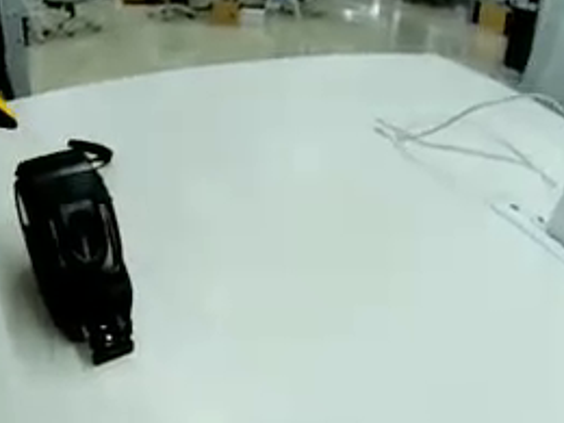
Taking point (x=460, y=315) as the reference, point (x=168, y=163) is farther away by 5 in.
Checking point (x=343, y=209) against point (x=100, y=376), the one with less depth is point (x=100, y=376).
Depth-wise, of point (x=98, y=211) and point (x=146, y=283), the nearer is point (x=98, y=211).
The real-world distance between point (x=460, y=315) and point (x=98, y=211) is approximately 9 in.
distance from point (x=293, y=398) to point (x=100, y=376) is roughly 4 in
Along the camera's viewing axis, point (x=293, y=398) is 8 in out.
